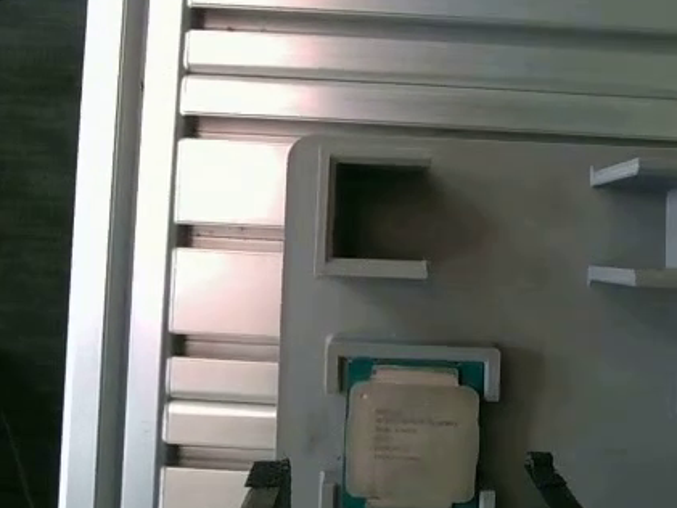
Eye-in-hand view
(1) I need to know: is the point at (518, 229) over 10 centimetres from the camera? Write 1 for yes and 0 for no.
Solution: 1
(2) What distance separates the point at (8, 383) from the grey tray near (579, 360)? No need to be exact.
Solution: Estimated: 112 centimetres.
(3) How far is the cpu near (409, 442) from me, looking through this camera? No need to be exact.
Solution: Close to 21 centimetres.
